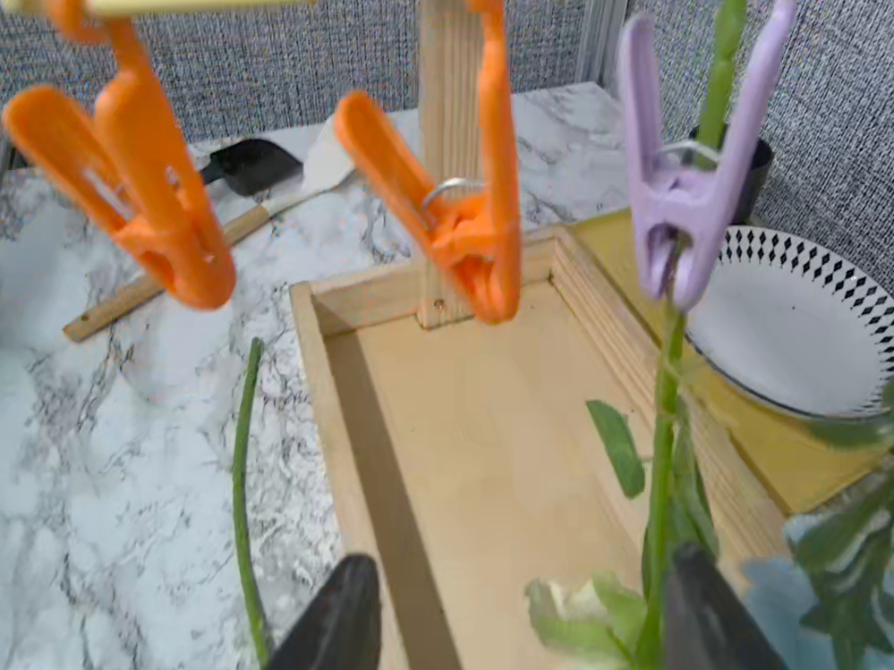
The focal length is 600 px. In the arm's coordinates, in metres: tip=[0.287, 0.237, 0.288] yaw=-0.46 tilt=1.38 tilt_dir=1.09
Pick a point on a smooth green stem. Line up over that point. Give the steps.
Smooth green stem: pixel (249, 384)
Going straight down, the gripper lands: below the picture
Error right in the picture ≈ -0.174 m
Error up in the picture ≈ 0.252 m
Picture right, in the arm's axes = (cos(yaw), sin(yaw)) = (cos(-0.46), sin(-0.46)) = (0.896, -0.444)
Picture up, in the arm's axes = (-sin(yaw), cos(yaw)) = (0.444, 0.896)
Move = error right × picture right + error up × picture up = -0.174 × (0.896, -0.444) + 0.252 × (0.444, 0.896) = (-0.044, 0.303) m
Target = tip + move = (0.287, 0.237) + (-0.044, 0.303) = (0.243, 0.540) m
Length of the move = √((-0.044)² + 0.303²) = 0.306 m
Lined up before moving (within 0.02 m)? 0.306 ≥ 0.02, so no
